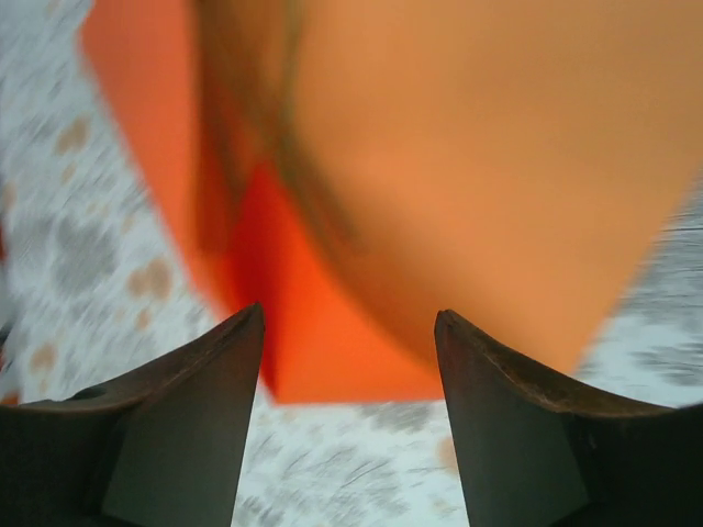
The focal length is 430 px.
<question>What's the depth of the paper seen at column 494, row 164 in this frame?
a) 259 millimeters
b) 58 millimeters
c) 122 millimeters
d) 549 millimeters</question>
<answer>a</answer>
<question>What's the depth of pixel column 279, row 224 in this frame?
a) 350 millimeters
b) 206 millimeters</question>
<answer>a</answer>
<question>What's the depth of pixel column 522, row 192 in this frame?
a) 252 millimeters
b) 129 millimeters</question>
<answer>a</answer>
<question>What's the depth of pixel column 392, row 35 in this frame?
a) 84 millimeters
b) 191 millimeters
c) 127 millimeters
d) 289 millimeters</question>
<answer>d</answer>
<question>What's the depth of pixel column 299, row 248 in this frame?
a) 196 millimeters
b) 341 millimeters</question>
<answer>b</answer>
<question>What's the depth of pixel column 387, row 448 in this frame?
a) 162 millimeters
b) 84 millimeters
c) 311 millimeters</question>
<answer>c</answer>
